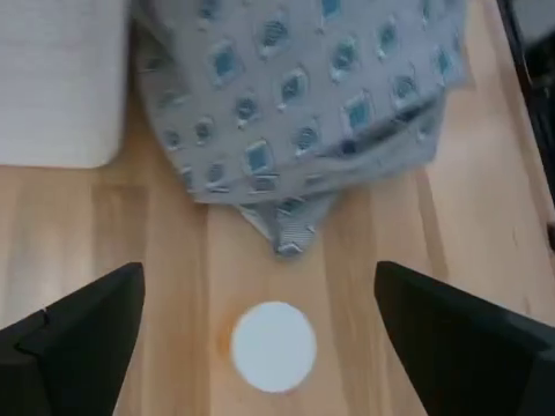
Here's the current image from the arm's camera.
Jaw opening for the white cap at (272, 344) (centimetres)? roughly 5.0 cm
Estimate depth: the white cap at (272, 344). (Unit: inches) roughly 8.2 in
